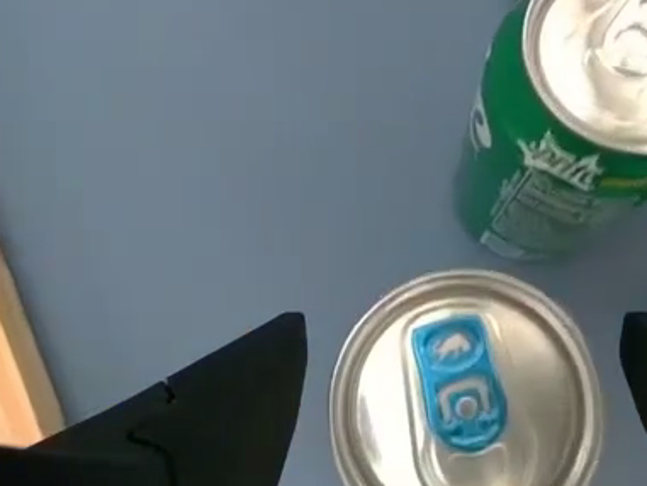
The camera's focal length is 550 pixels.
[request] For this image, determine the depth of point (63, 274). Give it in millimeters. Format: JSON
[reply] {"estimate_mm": 256}
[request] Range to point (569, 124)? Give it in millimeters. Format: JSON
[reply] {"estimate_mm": 120}
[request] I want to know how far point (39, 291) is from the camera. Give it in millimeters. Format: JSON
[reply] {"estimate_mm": 256}
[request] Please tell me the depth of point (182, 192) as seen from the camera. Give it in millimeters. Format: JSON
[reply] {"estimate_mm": 257}
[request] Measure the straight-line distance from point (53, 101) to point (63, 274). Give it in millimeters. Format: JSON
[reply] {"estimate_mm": 80}
